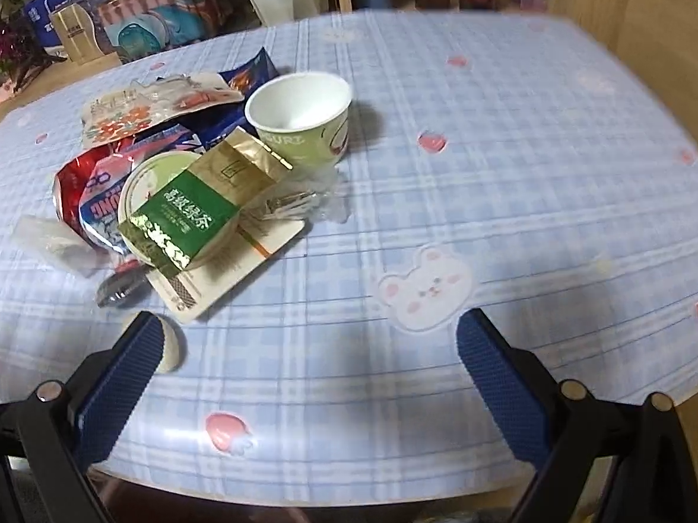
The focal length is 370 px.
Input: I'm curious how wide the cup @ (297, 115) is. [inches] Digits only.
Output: 3.2
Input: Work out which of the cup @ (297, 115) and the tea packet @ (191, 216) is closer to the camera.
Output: tea packet
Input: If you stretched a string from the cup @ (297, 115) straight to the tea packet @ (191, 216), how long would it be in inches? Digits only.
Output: 5.8
